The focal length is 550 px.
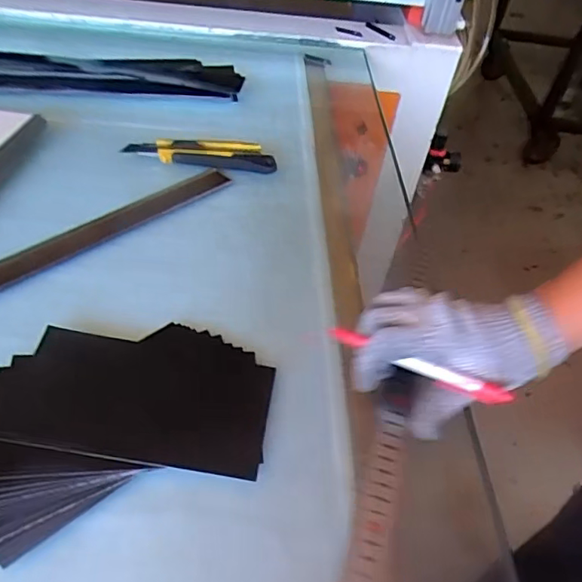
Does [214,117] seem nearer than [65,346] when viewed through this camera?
No

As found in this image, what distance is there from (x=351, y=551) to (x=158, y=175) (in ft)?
1.452

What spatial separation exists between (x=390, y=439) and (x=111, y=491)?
19.3 cm

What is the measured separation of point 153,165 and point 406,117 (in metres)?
0.542

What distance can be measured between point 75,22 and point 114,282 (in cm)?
57.3

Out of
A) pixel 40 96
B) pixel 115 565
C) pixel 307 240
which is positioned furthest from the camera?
pixel 40 96

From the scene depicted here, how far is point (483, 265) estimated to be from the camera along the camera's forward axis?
1.941 metres

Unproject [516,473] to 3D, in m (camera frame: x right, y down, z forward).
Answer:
(0.449, 0.364, 1.097)

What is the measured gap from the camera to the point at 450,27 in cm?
88.1

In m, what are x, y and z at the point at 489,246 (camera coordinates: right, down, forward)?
(0.705, -0.157, 1.954)

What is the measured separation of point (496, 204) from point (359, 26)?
126.1cm

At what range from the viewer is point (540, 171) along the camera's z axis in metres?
2.277

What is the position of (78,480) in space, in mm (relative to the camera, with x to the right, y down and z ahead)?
(-138, 122, 355)

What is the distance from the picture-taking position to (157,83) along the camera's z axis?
70.9 cm

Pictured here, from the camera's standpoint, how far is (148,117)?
0.735 meters

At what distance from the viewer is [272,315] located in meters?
0.466

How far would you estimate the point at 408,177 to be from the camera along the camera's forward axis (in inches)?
41.61

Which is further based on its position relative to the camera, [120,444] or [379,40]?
[379,40]

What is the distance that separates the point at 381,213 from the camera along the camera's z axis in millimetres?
989

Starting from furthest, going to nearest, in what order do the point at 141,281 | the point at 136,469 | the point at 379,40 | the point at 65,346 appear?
the point at 379,40, the point at 141,281, the point at 65,346, the point at 136,469

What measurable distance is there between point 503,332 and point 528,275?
5.895 ft

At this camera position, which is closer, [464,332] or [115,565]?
[115,565]

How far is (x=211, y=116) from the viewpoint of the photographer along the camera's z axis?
29.02 inches
